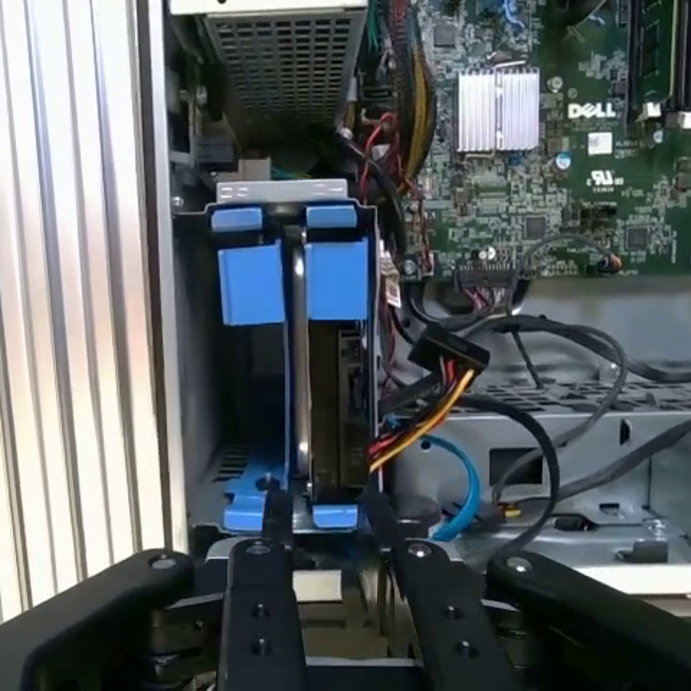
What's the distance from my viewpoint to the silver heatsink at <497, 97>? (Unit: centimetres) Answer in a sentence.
The distance from the camera to the silver heatsink at <497, 97> is 31 cm.
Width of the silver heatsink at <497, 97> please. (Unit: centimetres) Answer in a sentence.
The true width of the silver heatsink at <497, 97> is 4 cm.
